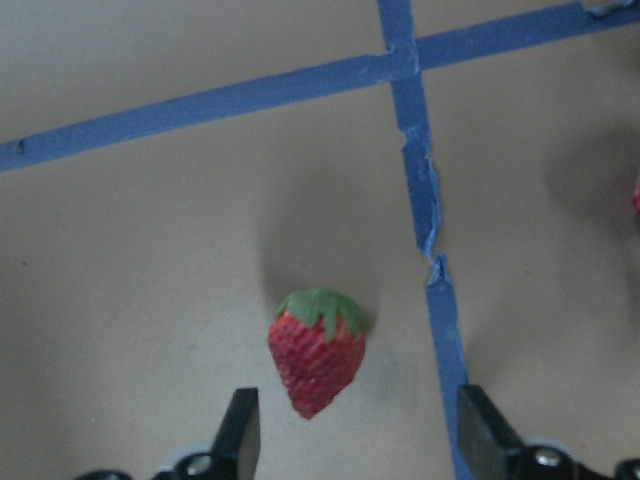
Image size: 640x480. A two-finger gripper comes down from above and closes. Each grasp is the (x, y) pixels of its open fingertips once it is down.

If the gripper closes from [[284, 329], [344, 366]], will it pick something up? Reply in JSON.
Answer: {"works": false, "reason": "too_narrow"}

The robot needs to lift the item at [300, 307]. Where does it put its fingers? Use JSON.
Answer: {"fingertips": [[270, 268], [354, 426]]}

